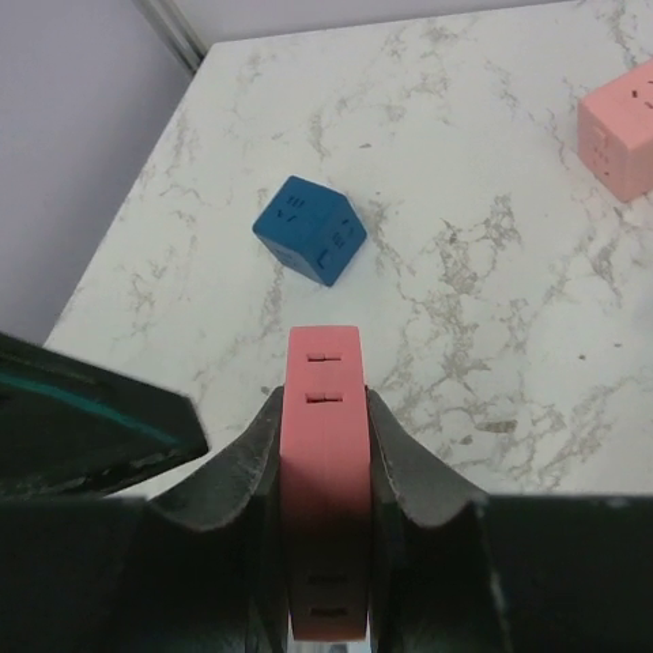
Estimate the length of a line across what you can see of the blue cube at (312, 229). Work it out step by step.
True size ~ 8.1 cm
Opposite edges: (271, 200), (352, 257)
Size in pixels = sqrt((352 - 271)**2 + (257 - 200)**2) = 99 px
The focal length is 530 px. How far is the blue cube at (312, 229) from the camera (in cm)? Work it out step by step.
Depth = focal length * true size / size in pixels = 530 * 8.1 / 99 = 43.4 cm
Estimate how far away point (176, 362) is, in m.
0.481
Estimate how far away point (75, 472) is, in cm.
9.1
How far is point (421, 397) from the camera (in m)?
0.377
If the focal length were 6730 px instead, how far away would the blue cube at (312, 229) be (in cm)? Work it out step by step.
Depth = focal length * true size / size in pixels = 6730 * 8.1 / 99 = 550.6 cm
